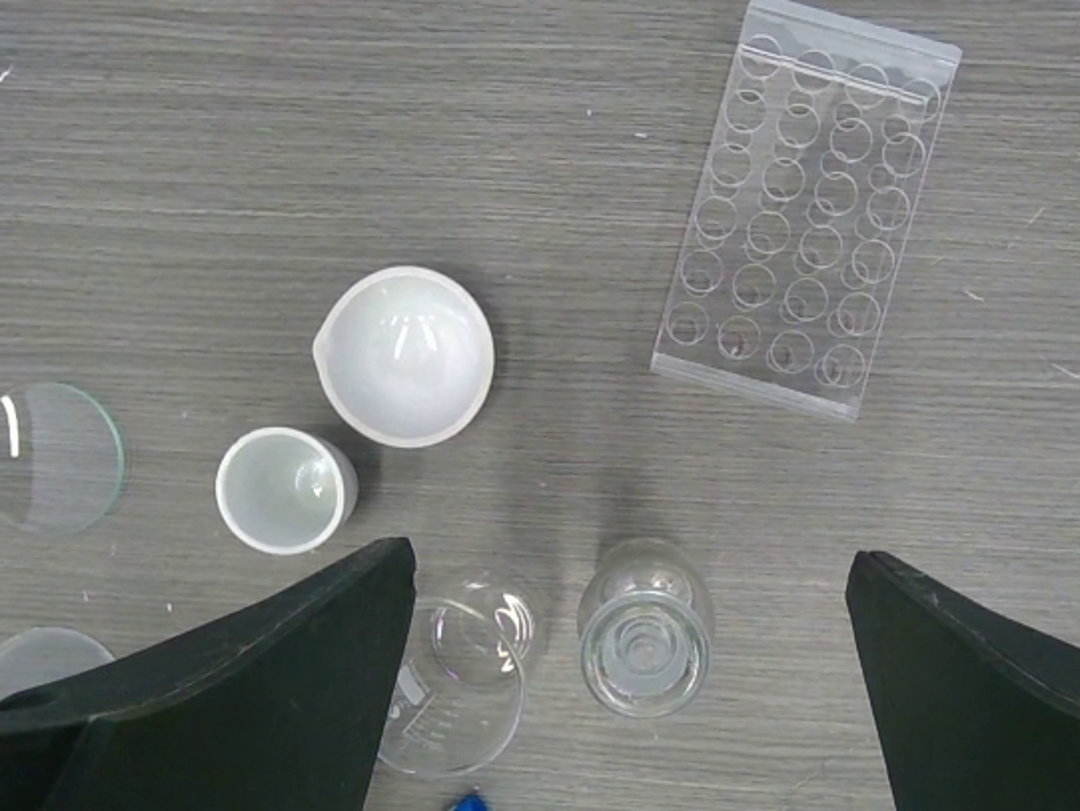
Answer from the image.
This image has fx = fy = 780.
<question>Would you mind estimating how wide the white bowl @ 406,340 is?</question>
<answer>6.5 centimeters</answer>
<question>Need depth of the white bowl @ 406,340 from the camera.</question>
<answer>29.0 centimeters</answer>
